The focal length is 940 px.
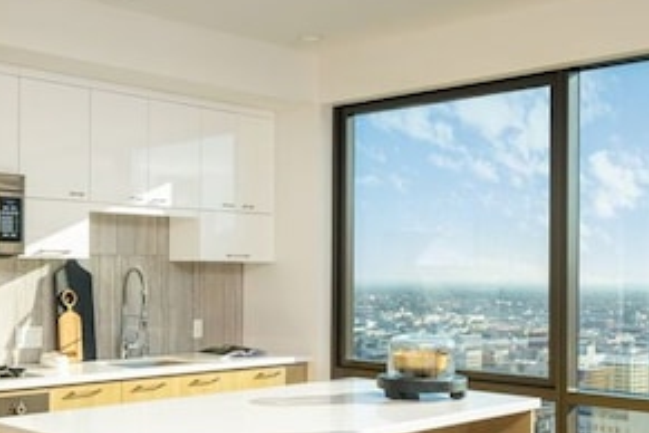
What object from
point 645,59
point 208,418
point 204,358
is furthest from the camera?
point 204,358

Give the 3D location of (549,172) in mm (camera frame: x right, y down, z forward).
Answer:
(1106, -210, 4768)

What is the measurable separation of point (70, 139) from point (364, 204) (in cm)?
180

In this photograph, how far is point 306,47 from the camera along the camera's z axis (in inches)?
216

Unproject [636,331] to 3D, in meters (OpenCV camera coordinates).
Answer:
(1.44, 0.54, 4.46)

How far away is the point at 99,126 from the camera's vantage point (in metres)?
4.85

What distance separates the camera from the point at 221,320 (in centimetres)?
587

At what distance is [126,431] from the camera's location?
270 cm

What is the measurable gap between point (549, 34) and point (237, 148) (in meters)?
1.93

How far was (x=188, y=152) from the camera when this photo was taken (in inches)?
210

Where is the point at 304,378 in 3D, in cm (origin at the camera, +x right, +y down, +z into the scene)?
(-12, 96, 552)

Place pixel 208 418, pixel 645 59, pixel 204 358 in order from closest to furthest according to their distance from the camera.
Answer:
pixel 208 418 < pixel 645 59 < pixel 204 358

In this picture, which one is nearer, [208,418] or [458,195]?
[208,418]

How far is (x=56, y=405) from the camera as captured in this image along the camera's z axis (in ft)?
13.9

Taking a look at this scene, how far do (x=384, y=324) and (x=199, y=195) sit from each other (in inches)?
51.4

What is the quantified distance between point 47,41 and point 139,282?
1631 millimetres

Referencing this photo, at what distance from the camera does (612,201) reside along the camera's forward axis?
4582 mm

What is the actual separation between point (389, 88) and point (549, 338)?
1613mm

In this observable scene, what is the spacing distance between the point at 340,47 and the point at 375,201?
909mm

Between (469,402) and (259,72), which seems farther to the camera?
(259,72)

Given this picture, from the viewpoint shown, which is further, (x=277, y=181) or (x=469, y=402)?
(x=277, y=181)

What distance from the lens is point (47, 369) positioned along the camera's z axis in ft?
15.0

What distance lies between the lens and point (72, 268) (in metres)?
5.05
